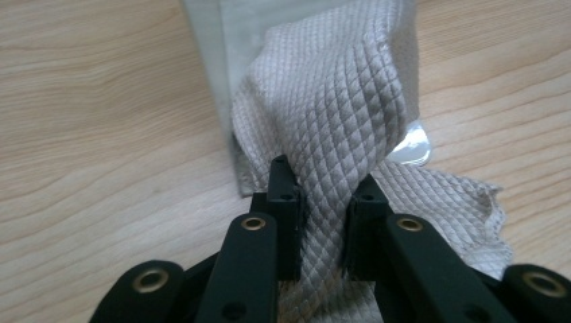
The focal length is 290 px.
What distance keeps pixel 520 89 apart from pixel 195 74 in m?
0.16

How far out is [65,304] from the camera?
0.329ft

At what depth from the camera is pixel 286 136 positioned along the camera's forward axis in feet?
0.29

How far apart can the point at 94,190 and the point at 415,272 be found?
0.12m

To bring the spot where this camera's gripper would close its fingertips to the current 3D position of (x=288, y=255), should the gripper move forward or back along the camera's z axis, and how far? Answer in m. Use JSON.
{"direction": "back", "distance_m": 0.037}

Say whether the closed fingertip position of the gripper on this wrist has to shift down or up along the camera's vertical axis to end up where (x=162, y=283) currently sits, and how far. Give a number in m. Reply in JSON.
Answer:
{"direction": "down", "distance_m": 0.016}

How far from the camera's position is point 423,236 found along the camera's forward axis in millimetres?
65

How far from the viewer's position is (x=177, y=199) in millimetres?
118

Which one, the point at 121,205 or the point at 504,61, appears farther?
the point at 504,61

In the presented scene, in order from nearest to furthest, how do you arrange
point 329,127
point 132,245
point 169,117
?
point 329,127
point 132,245
point 169,117

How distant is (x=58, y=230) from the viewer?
0.369 ft

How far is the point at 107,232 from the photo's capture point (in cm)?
11.2

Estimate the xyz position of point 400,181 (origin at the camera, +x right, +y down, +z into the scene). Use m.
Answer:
(0.039, 0.006, 0.099)

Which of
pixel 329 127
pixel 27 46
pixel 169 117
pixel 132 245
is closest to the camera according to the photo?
pixel 329 127

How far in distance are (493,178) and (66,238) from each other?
0.17 meters

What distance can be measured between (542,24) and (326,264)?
0.19m

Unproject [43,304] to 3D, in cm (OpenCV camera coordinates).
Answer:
(-8.4, 4.9, 10.0)

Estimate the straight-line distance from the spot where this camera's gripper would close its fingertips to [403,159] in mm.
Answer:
42

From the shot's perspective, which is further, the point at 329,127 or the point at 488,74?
the point at 488,74

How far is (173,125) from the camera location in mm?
135

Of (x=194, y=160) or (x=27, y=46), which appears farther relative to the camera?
(x=27, y=46)

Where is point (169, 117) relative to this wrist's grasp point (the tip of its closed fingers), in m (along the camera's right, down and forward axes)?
(-0.065, -0.028, 0.024)

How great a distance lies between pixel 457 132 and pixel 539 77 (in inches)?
2.40

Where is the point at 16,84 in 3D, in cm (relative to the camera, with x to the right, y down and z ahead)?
(-13.7, -4.0, 14.8)

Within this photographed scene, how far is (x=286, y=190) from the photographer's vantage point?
7.9 centimetres

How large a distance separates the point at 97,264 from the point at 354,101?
4.20 inches

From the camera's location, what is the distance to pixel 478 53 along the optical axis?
0.512ft
